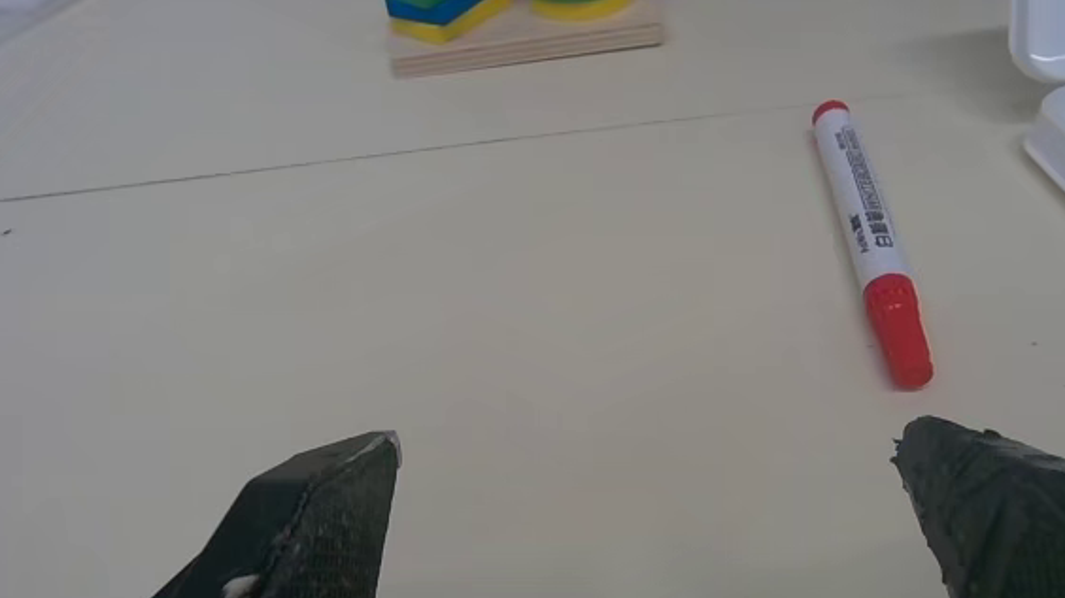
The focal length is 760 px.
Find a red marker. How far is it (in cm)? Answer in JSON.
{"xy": [888, 291], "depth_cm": 20.7}
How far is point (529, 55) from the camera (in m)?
0.331
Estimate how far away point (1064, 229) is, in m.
0.234
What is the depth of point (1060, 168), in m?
0.254
